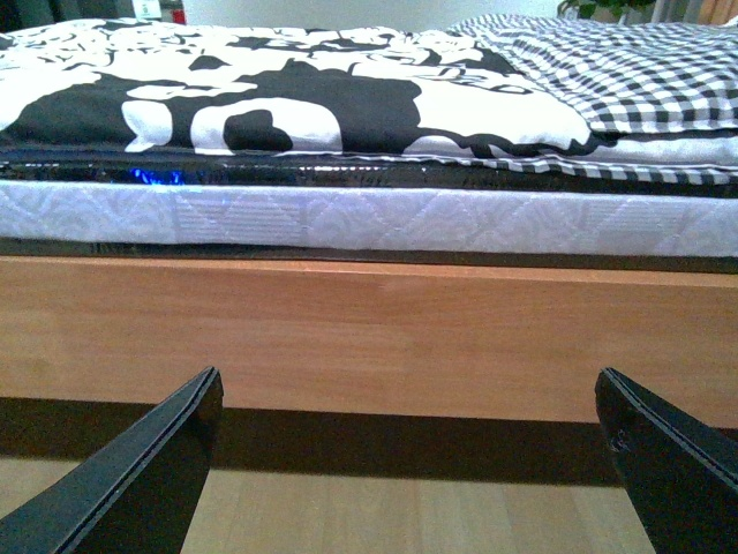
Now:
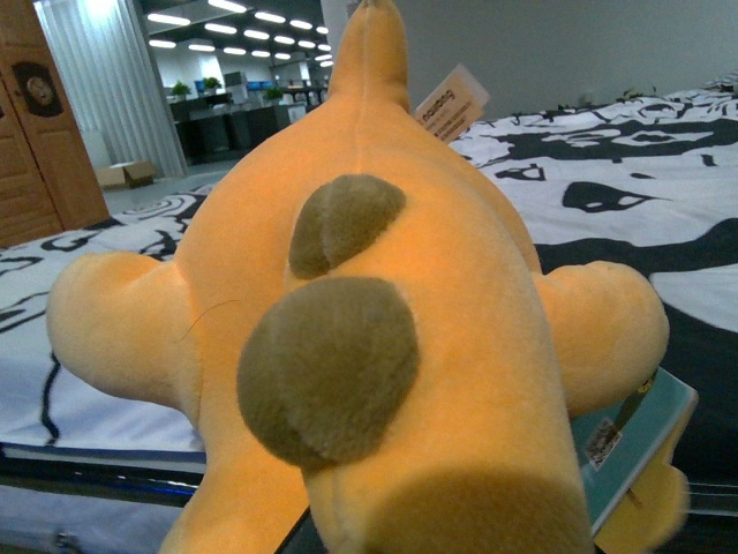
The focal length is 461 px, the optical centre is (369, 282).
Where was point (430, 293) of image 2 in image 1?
moved
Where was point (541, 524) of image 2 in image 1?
on the gripper
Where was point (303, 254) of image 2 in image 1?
moved
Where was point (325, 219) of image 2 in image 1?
moved
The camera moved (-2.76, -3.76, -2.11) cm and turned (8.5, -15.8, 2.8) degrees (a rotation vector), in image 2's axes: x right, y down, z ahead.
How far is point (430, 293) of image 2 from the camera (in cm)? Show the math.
Match in image 1: it moved, so can't triangulate
Depth by eye ≈ 6.2 cm
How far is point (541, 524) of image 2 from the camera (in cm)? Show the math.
Match in image 1: it moves with the camera, so can't triangulate
Depth by eye ≈ 5.1 cm
